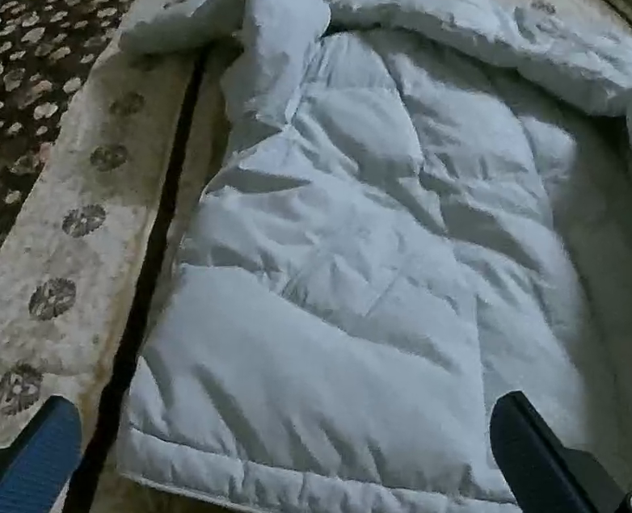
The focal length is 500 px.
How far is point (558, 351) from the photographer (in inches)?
10.65

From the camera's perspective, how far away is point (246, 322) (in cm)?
26.5

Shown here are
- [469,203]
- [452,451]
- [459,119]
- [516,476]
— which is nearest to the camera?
[516,476]

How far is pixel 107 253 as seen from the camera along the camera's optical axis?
418 mm

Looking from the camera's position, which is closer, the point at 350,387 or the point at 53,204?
the point at 350,387

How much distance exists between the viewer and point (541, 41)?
19.51 inches

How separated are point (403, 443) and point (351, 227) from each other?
15.7 cm

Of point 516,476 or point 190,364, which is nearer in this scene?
point 516,476

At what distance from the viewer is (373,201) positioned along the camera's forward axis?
39.0 centimetres

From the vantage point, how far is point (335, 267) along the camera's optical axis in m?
0.301

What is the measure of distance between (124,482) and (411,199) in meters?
0.289

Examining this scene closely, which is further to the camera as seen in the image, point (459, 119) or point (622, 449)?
point (459, 119)

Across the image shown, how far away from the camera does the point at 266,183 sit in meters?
0.363

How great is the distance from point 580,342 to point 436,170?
0.184 metres

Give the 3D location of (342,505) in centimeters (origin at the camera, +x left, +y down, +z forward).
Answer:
(-1.3, 11.2, 20.7)

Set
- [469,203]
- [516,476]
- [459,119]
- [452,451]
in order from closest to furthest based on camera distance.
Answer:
[516,476] → [452,451] → [469,203] → [459,119]

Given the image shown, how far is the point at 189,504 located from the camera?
23.8 centimetres

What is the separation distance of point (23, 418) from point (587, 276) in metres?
0.413

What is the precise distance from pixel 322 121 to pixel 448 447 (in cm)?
33.4

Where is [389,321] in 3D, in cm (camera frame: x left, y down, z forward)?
(-4.0, 3.5, 27.2)

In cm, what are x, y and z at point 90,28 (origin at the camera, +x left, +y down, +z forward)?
(38.6, -40.0, 74.1)

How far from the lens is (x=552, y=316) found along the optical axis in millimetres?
296

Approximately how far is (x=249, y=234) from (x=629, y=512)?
280mm
